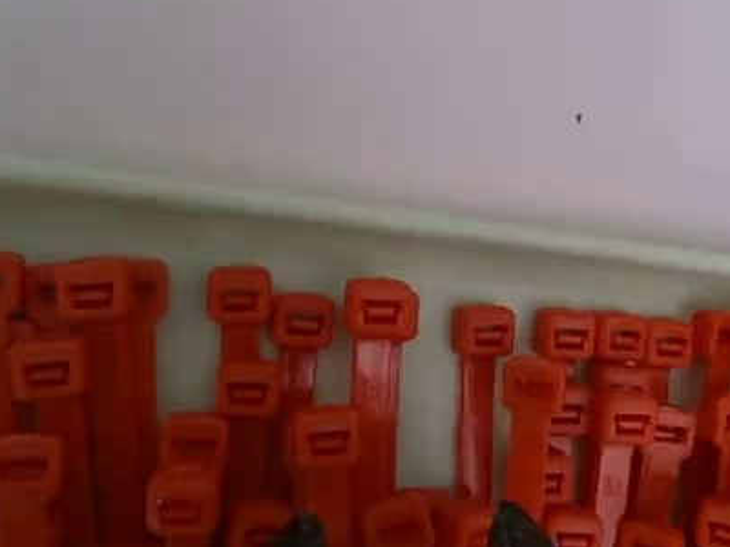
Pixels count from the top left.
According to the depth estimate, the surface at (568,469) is 11.1cm from the camera.
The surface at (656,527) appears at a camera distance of 11.1cm.
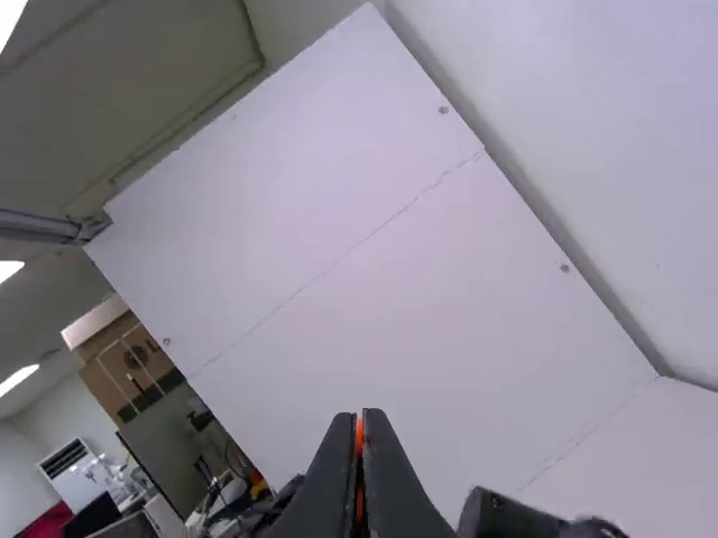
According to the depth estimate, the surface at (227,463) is 183.5cm from the camera.
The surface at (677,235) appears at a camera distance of 65.0cm.
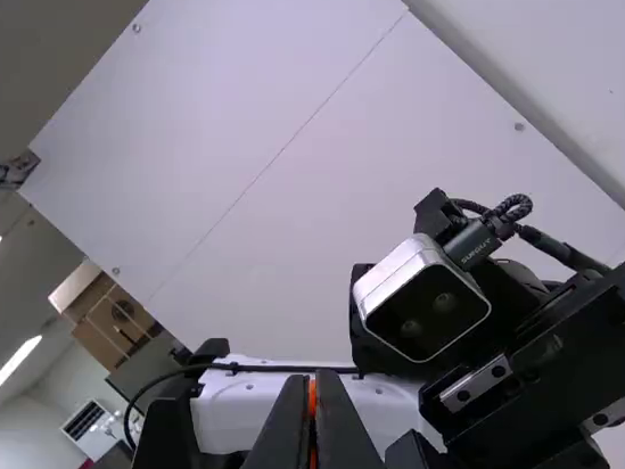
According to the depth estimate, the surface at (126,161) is 85.5cm from the camera.
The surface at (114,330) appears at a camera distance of 271.1cm.
